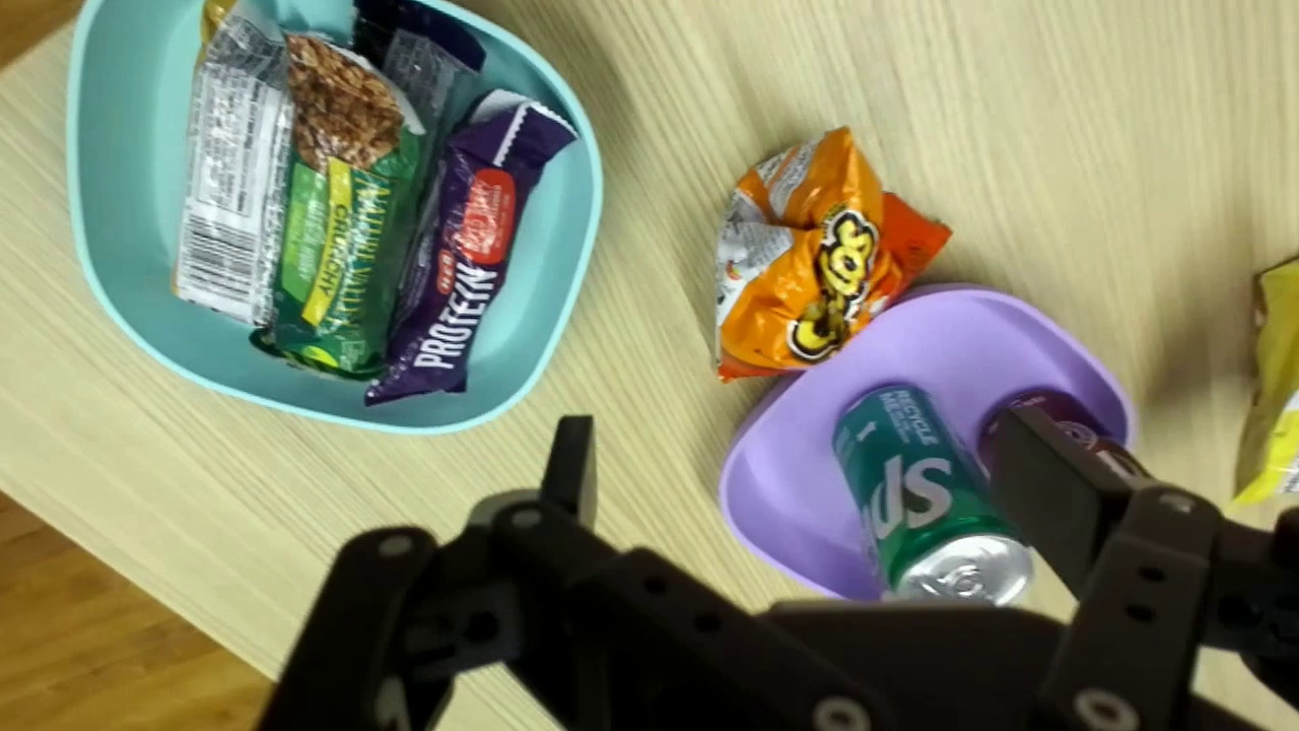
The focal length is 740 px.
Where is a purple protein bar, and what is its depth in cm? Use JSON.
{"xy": [511, 135], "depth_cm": 27.5}
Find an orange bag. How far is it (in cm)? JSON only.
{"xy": [827, 245], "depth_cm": 26.9}
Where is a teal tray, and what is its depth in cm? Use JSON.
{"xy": [137, 34], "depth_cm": 26.4}
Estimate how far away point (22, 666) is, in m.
1.573
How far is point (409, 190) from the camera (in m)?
0.279
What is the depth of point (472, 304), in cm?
30.5
